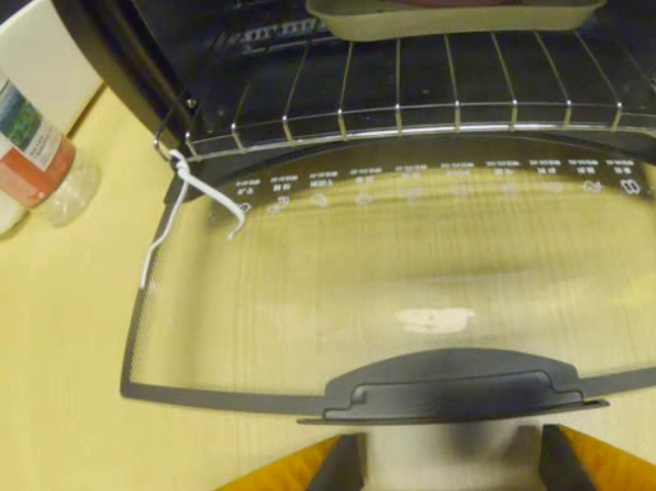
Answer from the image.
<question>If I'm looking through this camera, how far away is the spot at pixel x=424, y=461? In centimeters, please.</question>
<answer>15.0 cm.</answer>
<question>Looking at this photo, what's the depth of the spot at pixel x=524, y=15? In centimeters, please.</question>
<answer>16.2 cm.</answer>
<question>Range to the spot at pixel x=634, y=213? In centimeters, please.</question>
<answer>17.1 cm.</answer>
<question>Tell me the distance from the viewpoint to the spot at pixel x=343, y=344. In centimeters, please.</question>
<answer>18.2 cm.</answer>
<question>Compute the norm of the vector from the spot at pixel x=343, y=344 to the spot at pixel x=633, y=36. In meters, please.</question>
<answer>0.244 m.</answer>
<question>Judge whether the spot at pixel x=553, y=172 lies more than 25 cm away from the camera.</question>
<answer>Nope.</answer>
